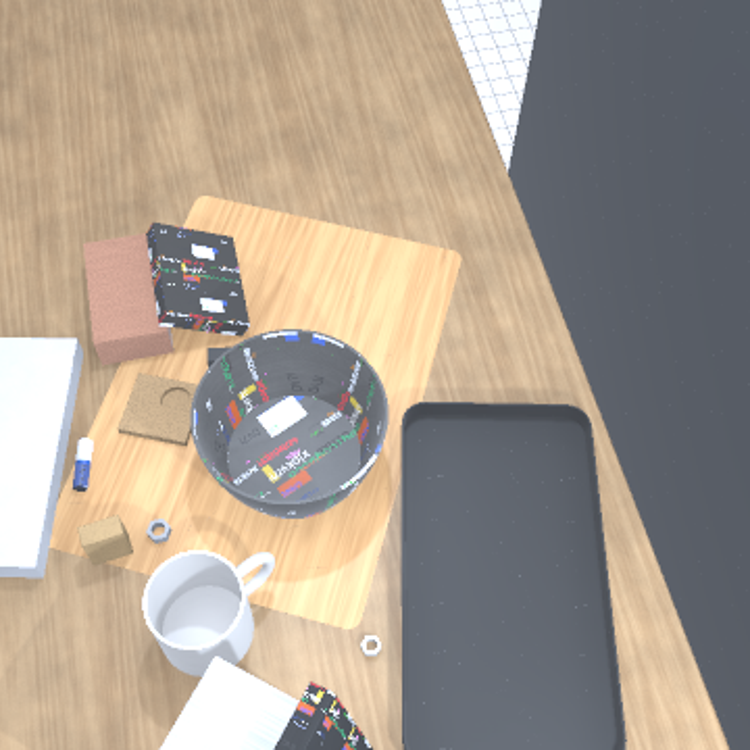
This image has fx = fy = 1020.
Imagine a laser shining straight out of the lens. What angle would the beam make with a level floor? 60 deg
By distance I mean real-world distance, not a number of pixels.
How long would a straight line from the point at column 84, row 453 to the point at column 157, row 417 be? 7.7 cm
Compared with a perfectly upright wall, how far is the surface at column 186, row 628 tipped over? 90 deg
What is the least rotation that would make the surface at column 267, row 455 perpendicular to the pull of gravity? 0 deg
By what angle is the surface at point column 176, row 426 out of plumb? 89 deg
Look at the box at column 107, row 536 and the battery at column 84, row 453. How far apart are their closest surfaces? 5.6 cm
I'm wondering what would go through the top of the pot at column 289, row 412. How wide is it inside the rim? 17.2 cm
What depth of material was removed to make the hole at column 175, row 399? 0.6 cm
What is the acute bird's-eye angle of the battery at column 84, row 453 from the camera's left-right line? 88 deg
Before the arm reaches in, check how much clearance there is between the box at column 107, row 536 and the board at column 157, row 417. 10.0 cm
